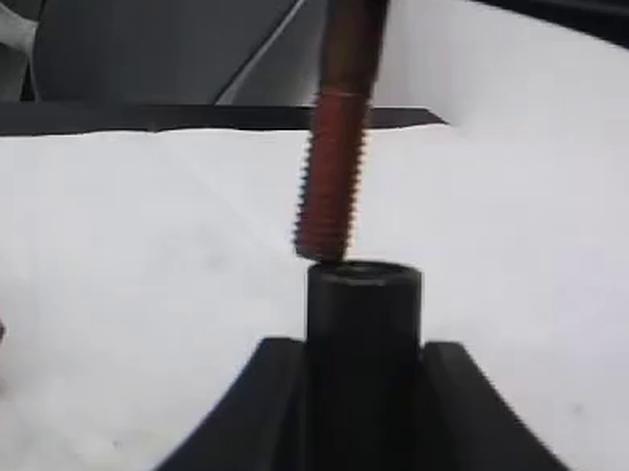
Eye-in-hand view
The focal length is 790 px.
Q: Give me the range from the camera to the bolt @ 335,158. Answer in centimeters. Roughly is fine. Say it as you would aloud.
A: Twelve centimetres.
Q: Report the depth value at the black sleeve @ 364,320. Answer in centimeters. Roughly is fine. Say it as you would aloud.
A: Eleven centimetres.
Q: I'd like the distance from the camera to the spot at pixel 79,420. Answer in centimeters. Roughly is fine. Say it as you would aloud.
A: Thirty-three centimetres.
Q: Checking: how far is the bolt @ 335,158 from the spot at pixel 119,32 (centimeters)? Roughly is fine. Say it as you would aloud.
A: Ninety-seven centimetres.
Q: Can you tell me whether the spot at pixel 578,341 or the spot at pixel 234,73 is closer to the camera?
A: The spot at pixel 578,341.
